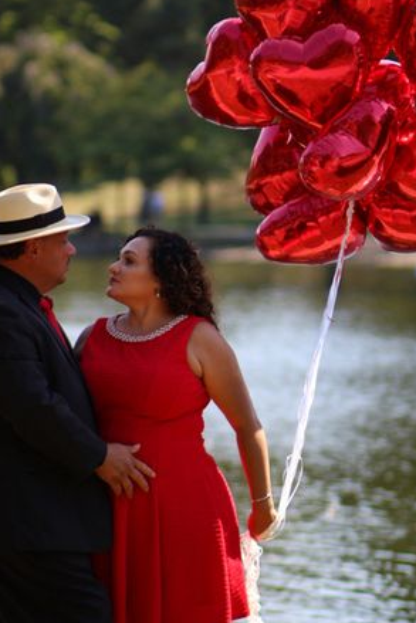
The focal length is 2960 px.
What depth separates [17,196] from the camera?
721cm

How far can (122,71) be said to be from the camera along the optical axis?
78.4 metres

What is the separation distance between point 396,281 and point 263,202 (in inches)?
1333

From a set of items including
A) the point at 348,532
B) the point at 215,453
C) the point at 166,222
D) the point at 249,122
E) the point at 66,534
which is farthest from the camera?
the point at 166,222

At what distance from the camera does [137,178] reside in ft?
220

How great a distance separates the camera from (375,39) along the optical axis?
786 cm

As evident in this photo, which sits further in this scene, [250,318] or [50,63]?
[50,63]

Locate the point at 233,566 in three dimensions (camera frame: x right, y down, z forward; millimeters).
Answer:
(63, 629, 7317)

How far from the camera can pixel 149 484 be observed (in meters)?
7.15

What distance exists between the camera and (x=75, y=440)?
6.91 m

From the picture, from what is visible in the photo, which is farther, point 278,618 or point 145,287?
point 278,618

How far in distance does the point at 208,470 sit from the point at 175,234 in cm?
59

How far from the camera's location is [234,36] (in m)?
8.14

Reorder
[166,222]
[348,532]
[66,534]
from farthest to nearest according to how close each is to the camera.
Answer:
[166,222], [348,532], [66,534]

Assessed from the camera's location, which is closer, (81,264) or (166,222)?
(81,264)

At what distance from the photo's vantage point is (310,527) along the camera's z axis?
15.2 metres

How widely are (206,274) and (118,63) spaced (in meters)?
72.3

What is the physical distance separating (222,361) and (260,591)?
583cm

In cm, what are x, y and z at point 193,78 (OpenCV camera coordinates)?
(-4, -64, 820)

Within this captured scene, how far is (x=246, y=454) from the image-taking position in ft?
24.2

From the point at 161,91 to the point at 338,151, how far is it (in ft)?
193

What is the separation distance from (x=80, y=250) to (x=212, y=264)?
707 cm

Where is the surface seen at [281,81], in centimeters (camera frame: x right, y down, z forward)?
(19, -60, 773)
